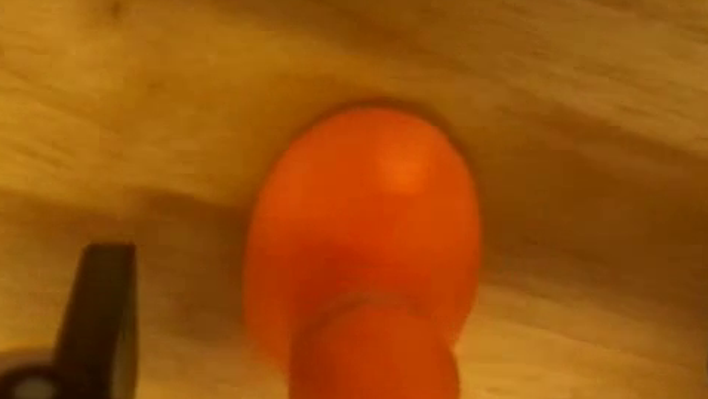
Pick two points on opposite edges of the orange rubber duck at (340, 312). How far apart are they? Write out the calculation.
Actual size ≈ 3.3 cm
Edges: (245, 296), (458, 332)
Size in the image = √((458 − 245)² + (332 − 296)²) = 216 px
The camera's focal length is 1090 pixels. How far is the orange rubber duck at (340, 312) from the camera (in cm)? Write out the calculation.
Distance = focal length × actual size ÷ size in the image = 1090 × 3.3 ÷ 216 = 16.7 cm
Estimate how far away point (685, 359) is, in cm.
18.8
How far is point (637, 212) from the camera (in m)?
0.176
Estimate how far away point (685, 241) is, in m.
0.178
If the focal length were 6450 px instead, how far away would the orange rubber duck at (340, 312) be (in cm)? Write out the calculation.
Distance = focal length × actual size ÷ size in the image = 6450 × 3.3 ÷ 216 = 98.5 cm
